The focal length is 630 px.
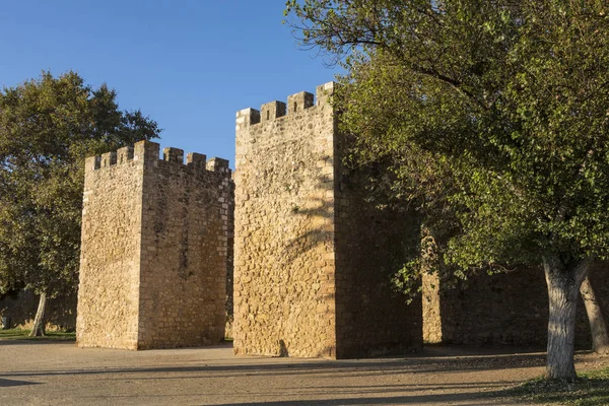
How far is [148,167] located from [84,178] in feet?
13.9

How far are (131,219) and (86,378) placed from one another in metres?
7.79

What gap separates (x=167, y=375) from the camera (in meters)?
11.5

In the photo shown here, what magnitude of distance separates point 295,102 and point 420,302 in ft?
19.3

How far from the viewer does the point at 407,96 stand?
10727mm

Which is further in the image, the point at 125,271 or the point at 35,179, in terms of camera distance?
the point at 35,179

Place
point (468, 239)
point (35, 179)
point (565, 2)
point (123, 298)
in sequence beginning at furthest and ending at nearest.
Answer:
point (35, 179), point (123, 298), point (468, 239), point (565, 2)

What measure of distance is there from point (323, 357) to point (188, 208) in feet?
25.6

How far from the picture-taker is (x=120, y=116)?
1083 inches

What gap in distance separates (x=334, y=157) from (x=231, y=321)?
9898mm

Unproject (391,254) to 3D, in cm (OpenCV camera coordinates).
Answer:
(209, 123, 1509)

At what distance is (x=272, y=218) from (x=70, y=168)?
37.3 feet

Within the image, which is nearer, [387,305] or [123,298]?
[387,305]

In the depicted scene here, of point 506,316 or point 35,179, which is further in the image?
point 35,179

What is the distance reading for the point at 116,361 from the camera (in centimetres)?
1421

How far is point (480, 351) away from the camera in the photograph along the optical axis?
15812 mm

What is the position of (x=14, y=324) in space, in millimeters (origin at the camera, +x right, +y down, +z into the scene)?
(-14671, 6141, 31719)

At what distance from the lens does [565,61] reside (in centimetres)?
895

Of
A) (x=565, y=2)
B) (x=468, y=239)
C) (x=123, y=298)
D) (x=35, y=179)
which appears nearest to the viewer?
(x=565, y=2)

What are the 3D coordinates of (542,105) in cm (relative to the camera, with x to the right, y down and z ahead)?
(341, -140, 898)

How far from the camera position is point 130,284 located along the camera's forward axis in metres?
18.1

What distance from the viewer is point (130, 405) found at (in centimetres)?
801

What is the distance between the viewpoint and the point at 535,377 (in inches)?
409
